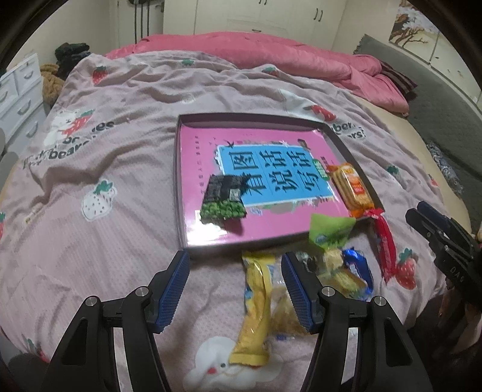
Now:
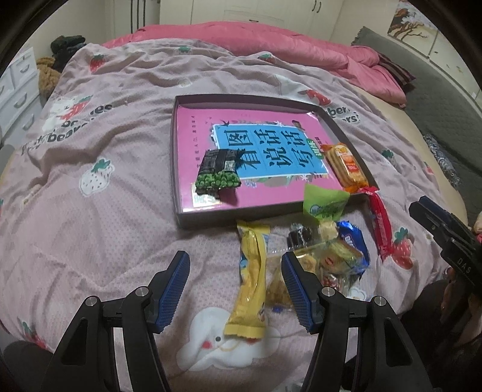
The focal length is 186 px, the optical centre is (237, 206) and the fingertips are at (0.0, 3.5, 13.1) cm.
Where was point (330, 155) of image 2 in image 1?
[336, 176]
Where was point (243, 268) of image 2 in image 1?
[248, 299]
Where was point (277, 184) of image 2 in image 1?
[283, 210]
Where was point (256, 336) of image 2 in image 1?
[260, 363]
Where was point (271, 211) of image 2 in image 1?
[277, 241]
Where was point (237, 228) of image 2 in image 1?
[243, 259]
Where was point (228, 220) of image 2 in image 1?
[234, 251]
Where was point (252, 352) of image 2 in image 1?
[256, 376]
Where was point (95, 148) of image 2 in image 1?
[97, 169]
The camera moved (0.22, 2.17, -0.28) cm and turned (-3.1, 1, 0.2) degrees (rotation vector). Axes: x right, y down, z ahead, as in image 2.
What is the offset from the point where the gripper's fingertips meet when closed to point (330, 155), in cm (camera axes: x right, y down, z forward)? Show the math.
In image 1: (336, 176)
Lens distortion: too large to triangulate
Depth by eye ≈ 27.8 cm
Right of the camera ≈ 15.7 cm
Down from the camera ≈ -8.6 cm
Offset = (right, down, depth) - fingertips = (15.7, -8.6, 27.8) - (0.0, 3.5, 13.1) = (15.7, -12.1, 14.7) cm
Between the fingers? no
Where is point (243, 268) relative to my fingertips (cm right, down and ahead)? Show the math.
In image 1: (248, 299)
Lens distortion: too large to triangulate
Depth by eye ≈ 17.0 cm
Right of the camera ≈ 0.6 cm
Down from the camera ≈ 5.9 cm
Offset = (right, down, depth) - fingertips = (0.6, 5.9, 17.0) - (0.0, 3.5, 13.1) = (0.6, 2.4, 3.9) cm
Between the fingers? no
